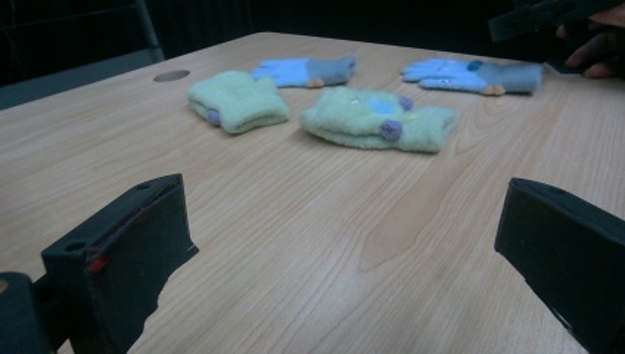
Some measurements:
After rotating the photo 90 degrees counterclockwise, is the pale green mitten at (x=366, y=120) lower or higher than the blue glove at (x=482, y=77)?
Lower

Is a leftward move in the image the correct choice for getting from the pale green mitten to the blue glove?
No

